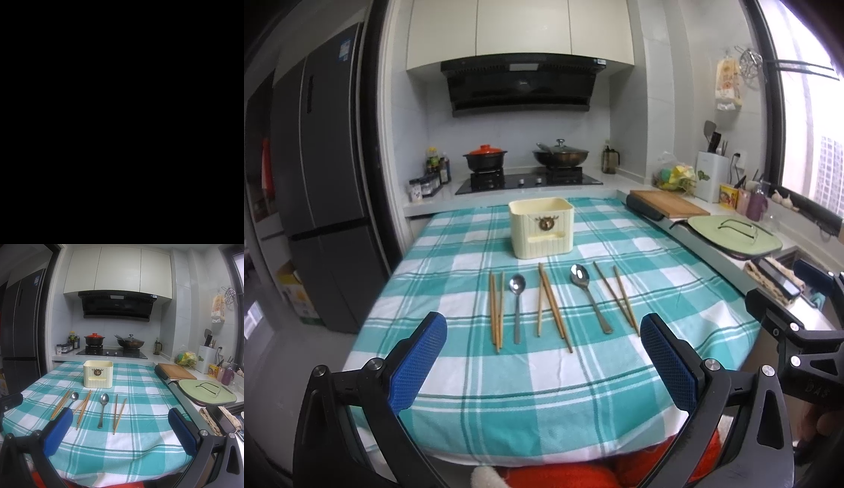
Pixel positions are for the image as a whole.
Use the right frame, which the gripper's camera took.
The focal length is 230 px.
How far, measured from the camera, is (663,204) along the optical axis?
2.517ft

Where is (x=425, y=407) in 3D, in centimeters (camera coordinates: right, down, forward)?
(-16.1, 21.9, 23.4)

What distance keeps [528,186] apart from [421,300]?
0.813m

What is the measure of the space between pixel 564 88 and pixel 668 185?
2.748 feet

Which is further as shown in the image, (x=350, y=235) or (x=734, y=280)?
(x=350, y=235)

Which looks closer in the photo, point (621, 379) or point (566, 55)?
point (621, 379)

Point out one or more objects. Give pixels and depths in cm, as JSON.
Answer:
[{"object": "checked table", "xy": [477, 405], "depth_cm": 24.8}, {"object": "cream holder box", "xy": [541, 227], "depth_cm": 57.1}]

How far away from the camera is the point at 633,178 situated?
126.5 centimetres

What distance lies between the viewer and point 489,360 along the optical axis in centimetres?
32.4

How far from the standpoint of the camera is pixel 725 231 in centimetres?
54.7

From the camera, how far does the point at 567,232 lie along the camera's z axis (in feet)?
1.964

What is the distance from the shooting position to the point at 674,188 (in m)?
1.013

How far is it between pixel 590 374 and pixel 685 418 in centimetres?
16.0

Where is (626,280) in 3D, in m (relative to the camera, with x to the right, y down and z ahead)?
(0.193, 0.072, 0.506)

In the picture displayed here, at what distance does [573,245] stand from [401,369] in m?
0.625

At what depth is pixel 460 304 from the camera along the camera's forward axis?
17.59 inches

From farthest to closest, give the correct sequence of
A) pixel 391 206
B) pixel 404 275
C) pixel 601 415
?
pixel 391 206, pixel 404 275, pixel 601 415

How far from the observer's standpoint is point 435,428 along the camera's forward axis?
0.209 meters
